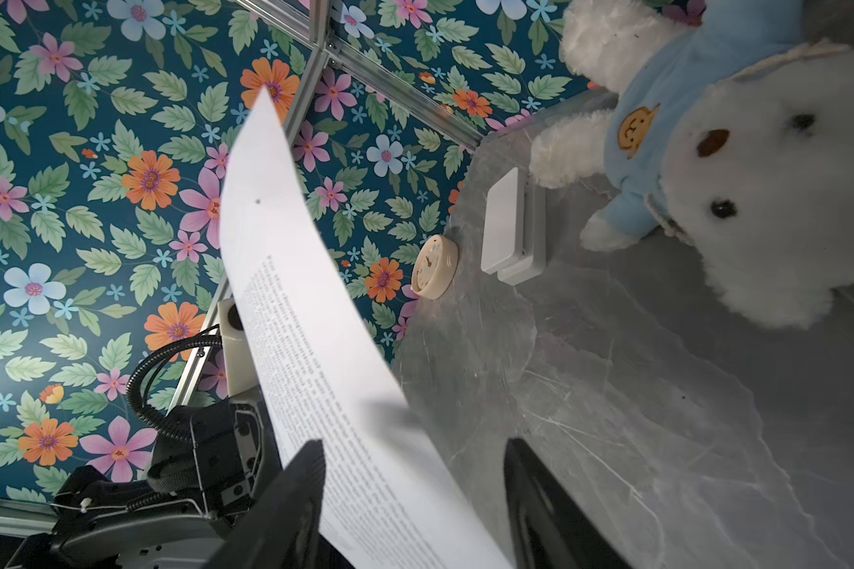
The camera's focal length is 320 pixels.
Suppose the image were accidentally flipped left-to-right. On which side of centre would the teddy bear near (720, 147) then be, right or left?
[A] left
[B] right
=> [A] left
If this photo were flipped left to right, which half would the teddy bear near (720, 147) appear in, right or left?
[A] left
[B] right
=> [A] left
